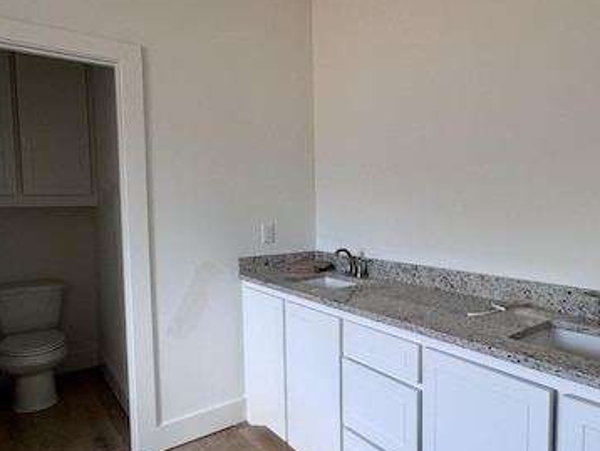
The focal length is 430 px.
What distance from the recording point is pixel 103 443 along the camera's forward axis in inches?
102

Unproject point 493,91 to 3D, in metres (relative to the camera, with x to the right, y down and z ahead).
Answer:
(0.82, -0.56, 1.69)

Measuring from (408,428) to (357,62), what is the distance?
74.8 inches

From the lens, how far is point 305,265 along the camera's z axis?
8.56ft

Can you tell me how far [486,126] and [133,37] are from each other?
1736 mm

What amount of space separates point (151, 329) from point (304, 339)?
84cm

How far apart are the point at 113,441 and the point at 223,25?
2.35 meters

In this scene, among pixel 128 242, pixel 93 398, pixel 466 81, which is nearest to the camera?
pixel 466 81

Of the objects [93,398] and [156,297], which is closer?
[156,297]

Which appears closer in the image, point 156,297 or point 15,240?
point 156,297

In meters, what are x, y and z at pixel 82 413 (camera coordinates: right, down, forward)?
(-1.28, 1.17, 2.99)

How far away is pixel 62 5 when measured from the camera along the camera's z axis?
2168mm

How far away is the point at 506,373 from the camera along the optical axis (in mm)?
1128

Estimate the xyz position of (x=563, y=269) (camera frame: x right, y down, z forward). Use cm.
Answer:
(100, 16, 146)

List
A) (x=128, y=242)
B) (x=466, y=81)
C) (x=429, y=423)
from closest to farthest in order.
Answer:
(x=429, y=423), (x=466, y=81), (x=128, y=242)

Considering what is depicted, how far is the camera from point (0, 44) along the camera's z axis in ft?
6.82

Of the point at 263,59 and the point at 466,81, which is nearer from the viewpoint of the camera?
the point at 466,81

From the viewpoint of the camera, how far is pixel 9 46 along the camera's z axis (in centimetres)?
209

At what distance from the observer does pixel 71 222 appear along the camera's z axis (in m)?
3.74

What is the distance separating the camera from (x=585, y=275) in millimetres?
1384

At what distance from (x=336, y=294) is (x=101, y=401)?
2.03m

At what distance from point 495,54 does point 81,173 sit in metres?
3.02

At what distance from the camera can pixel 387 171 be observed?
7.40 feet
